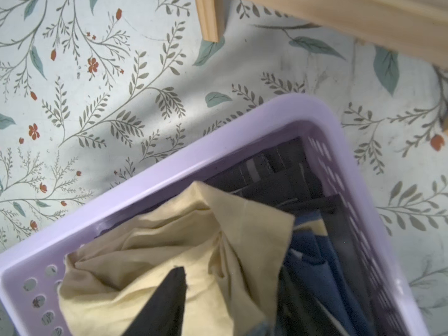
### Starting from the current fingertip position, how should the arm move in the gripper frame to reach the basket at (x=170, y=167), in m? Positive means right and down and forward.
[-0.032, -0.039, +0.027]

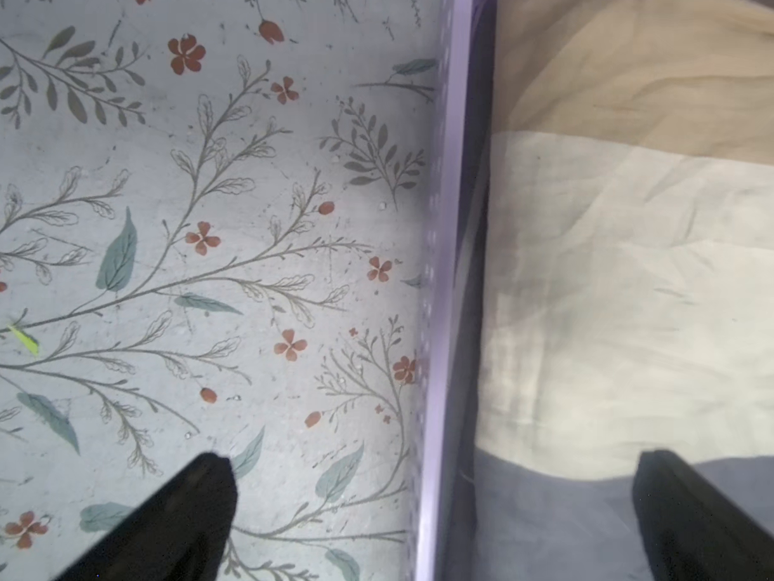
### Starting from the current fingertip position, how should the arm move in the gripper frame to reach the pillowcase at (x=744, y=279), in m? Count right and down and forward as positive.
[+0.106, -0.010, +0.058]

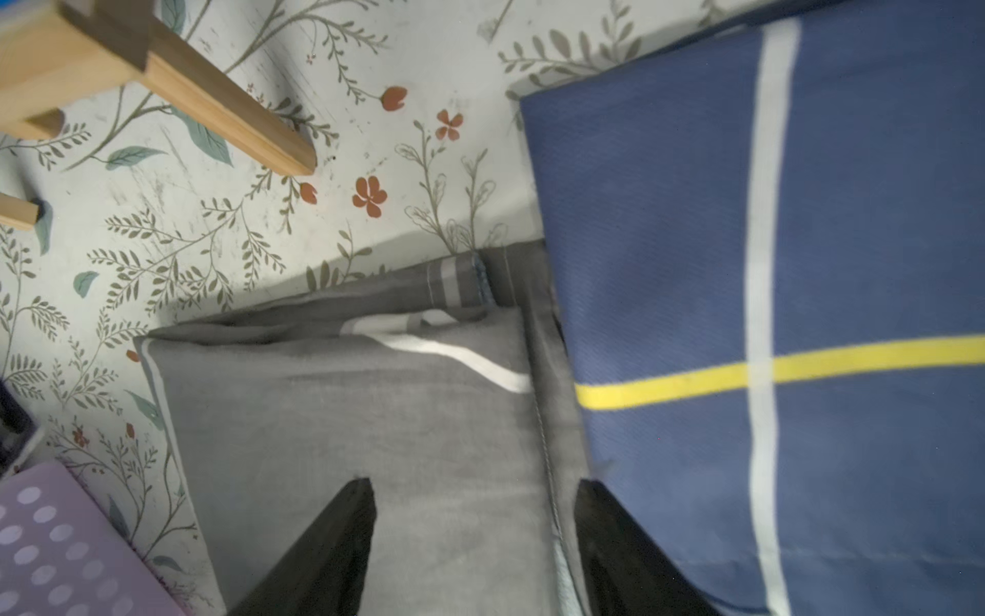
### Starting from the current fingertip position, how should the arm move in the gripper frame to reach the navy folded cloth at (x=747, y=213), in m? Use signs: + is right and down and forward.
[+0.086, -0.062, +0.051]

